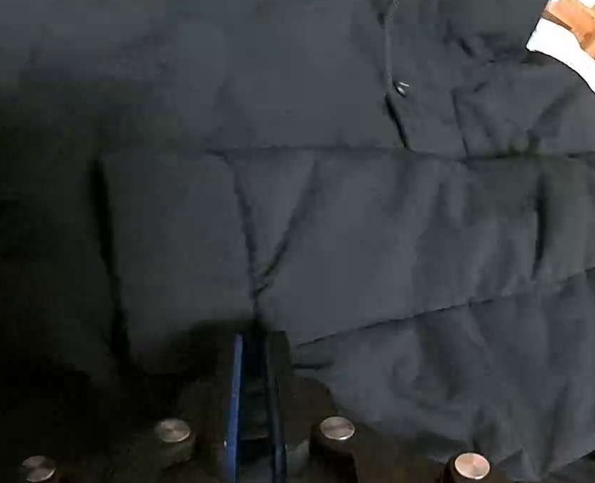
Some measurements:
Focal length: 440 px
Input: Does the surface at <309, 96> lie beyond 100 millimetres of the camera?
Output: yes
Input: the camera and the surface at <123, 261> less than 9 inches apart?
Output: yes
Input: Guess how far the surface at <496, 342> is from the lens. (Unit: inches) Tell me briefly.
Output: In camera coordinates, the surface at <496, 342> has a depth of 6.8 inches.
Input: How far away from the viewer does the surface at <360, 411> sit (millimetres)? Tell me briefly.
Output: The z-distance from the camera to the surface at <360, 411> is 138 millimetres.
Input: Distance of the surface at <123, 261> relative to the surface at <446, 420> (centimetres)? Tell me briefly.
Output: The straight-line distance between the surface at <446, 420> and the surface at <123, 261> is 12.7 centimetres.
